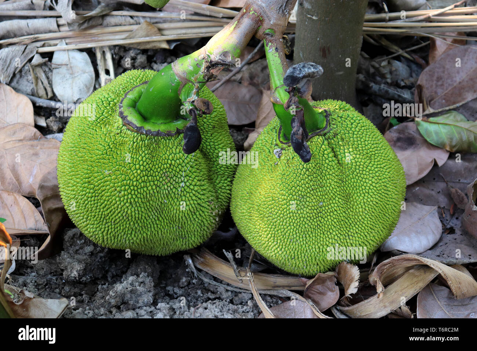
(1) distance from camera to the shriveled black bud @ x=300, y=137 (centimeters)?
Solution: 73.5 cm
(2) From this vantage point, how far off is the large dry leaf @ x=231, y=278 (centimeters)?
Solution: 90.8 cm
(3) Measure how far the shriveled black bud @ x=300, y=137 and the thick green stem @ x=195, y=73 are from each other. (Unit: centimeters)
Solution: 15.5 cm
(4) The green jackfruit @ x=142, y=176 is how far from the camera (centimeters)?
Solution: 82.1 cm
